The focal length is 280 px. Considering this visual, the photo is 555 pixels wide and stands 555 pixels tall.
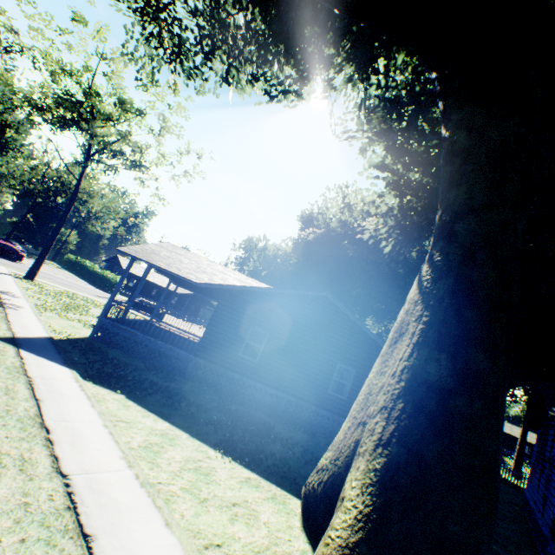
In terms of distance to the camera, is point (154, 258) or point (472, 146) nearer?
point (472, 146)

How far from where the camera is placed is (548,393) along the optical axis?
11.9 m

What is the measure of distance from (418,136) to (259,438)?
1608 centimetres

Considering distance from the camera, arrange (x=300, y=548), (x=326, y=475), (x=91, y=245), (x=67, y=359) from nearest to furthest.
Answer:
(x=300, y=548) → (x=326, y=475) → (x=67, y=359) → (x=91, y=245)

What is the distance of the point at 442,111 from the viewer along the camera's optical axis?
8.34m

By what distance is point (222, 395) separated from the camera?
43.9 ft

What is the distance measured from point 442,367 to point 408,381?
2.17ft

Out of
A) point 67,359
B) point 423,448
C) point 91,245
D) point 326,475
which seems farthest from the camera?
point 91,245

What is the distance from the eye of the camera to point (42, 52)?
19.5m

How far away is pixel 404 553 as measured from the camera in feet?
13.8

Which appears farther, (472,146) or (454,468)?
(472,146)

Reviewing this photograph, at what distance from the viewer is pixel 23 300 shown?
49.2 ft

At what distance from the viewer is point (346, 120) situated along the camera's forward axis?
21844 millimetres

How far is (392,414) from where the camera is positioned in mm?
5148

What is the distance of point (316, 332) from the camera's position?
14.9 m

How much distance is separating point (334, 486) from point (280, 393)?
8.54m

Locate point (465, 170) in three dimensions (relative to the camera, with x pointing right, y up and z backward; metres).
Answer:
(4.60, 2.63, -6.80)

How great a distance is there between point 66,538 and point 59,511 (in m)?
0.49

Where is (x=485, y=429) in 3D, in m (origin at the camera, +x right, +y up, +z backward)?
(3.76, -2.76, -5.02)

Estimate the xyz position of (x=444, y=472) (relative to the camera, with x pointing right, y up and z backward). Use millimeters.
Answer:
(2839, -3310, -4719)

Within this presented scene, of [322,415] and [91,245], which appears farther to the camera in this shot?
[91,245]

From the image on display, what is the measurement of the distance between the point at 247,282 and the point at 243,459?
1167 cm

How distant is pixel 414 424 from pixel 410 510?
1.24m
